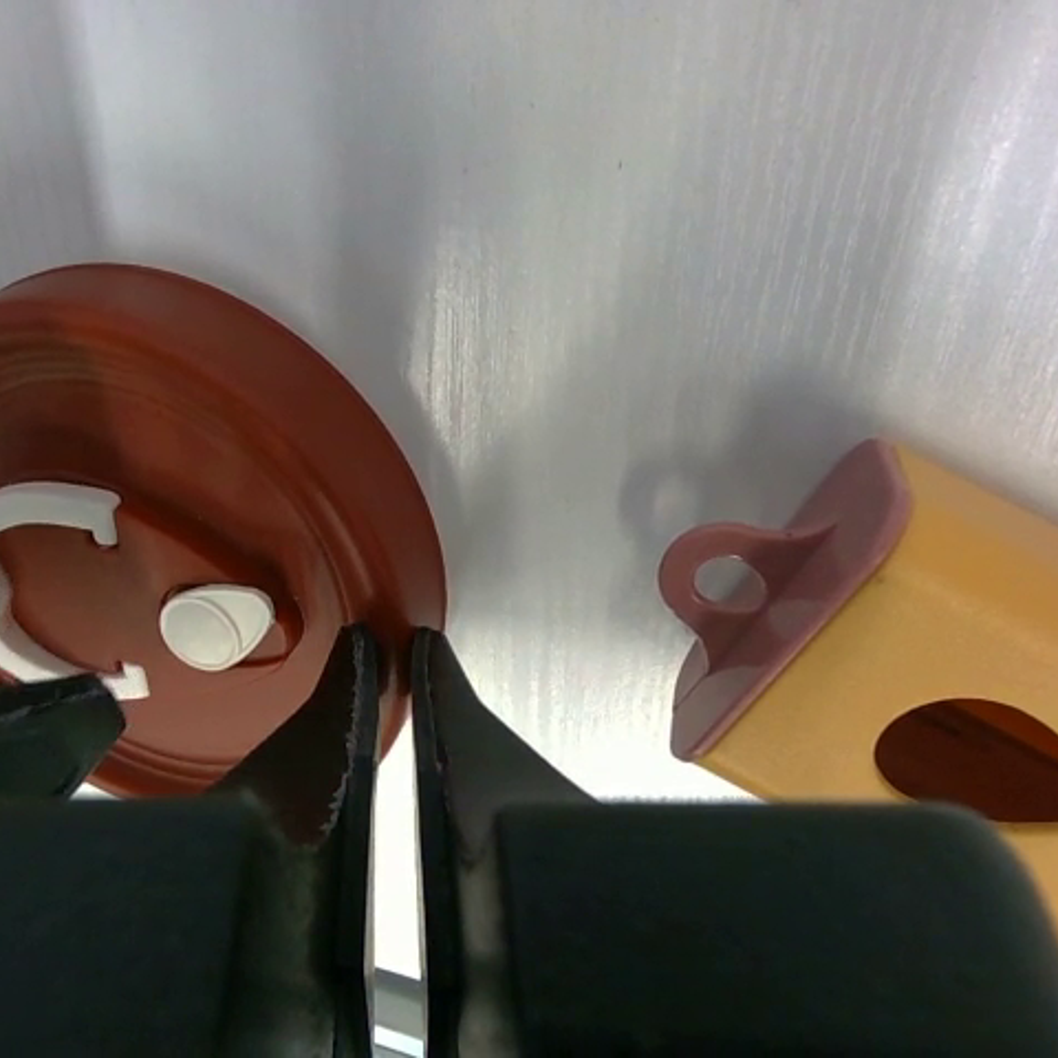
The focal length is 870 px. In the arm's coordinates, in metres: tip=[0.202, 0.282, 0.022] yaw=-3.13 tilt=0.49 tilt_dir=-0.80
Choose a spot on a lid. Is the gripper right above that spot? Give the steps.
Lid: at (137, 384)
Spot straight below the gripper: (423, 608)
Offset right in the image ≈ -0.041 m
Offset up in the image ≈ 0.044 m
Image right, in the arm's axes = (cos(yaw), sin(yaw)) = (cos(-3.13), sin(-3.13)) = (-1.000, -0.012)
Image up, in the arm's axes = (-sin(yaw), cos(yaw)) = (0.012, -1.000)
Move = offset right * image right + offset up * image up = -0.041 * (-1.000, -0.012) + 0.044 * (0.012, -1.000) = (0.042, -0.044) m
New position = tip + move = (0.202, 0.282) + (0.042, -0.044) = (0.244, 0.238) m
Distance to move = sqrt(0.042^2 + (-0.044)^2) = 0.061 m
Lined up (within 0.02 m)? 0.061 >= 0.02, so no
